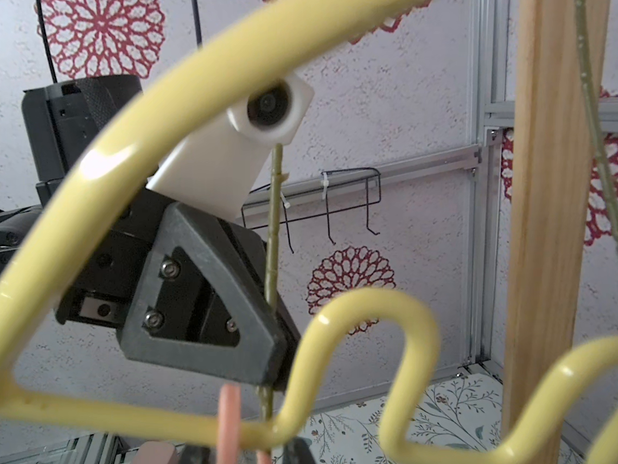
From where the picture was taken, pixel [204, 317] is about 15.1 cm away.
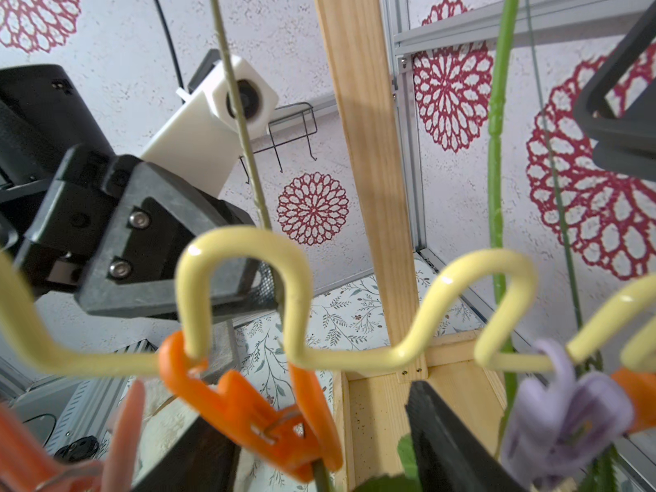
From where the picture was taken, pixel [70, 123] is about 14.9 cm away.
